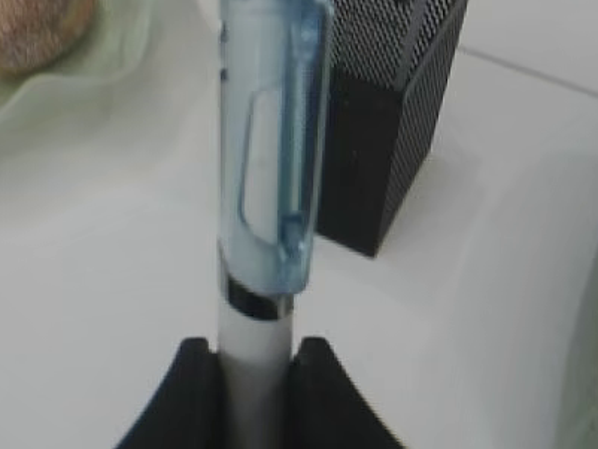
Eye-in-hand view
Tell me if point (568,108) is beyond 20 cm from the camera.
Yes
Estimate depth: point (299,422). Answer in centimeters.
9.5 cm
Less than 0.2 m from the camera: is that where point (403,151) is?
No
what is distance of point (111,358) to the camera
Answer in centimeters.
31.1 cm
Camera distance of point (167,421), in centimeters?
8.9 cm
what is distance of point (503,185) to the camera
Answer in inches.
14.3 in
